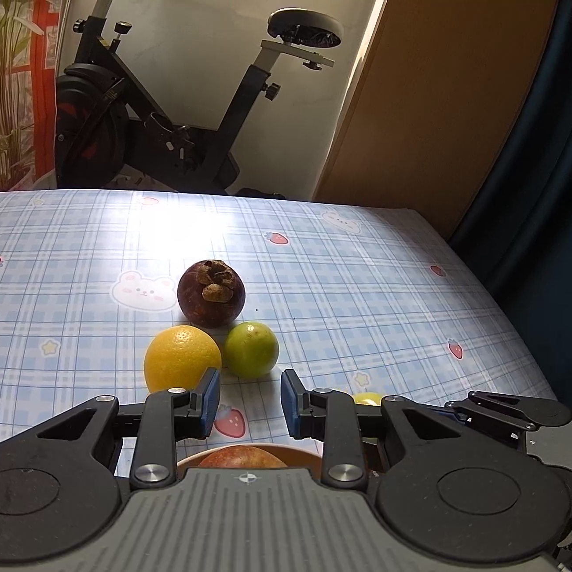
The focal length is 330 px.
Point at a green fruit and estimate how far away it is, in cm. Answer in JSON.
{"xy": [251, 347], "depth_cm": 25.0}
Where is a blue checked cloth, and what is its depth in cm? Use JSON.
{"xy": [35, 308], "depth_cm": 26.8}
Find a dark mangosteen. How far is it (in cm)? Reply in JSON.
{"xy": [211, 293], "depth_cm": 26.0}
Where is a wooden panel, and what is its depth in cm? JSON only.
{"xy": [431, 111], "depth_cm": 46.5}
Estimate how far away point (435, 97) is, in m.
0.45
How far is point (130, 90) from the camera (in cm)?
84.5
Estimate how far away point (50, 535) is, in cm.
3.7
